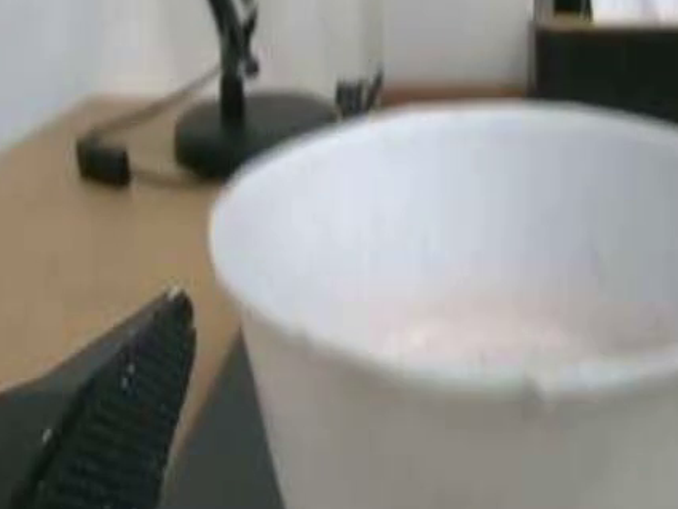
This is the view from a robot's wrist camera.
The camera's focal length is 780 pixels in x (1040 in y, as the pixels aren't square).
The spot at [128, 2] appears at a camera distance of 90.8 centimetres.
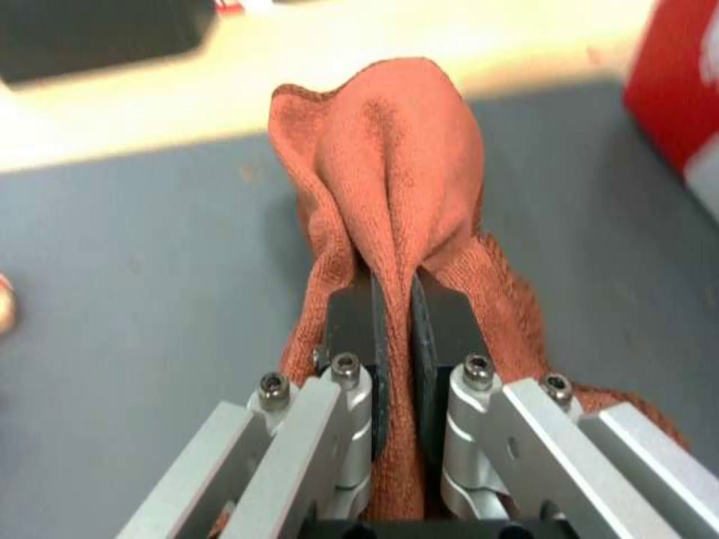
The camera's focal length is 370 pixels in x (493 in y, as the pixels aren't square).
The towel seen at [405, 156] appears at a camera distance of 13.7 centimetres.
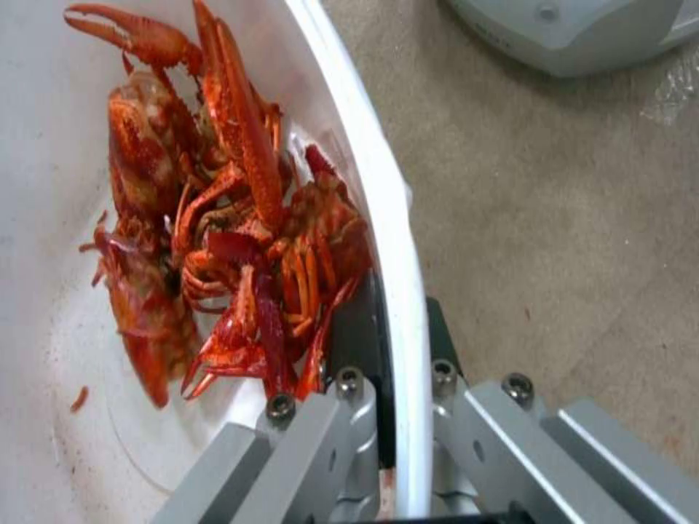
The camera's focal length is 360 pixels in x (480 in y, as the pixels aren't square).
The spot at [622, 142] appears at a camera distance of 58.3 centimetres.
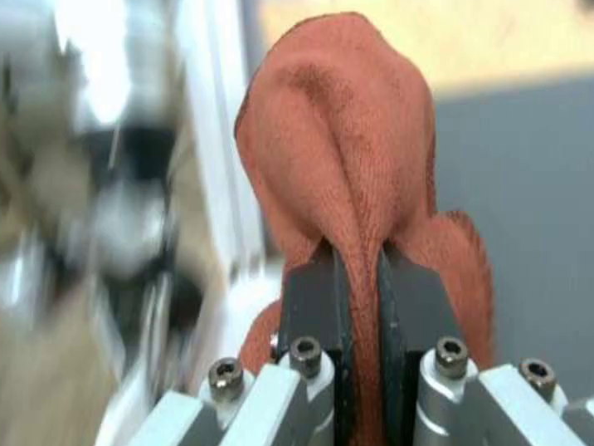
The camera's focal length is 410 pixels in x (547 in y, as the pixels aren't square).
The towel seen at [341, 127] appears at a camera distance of 13.1 centimetres.
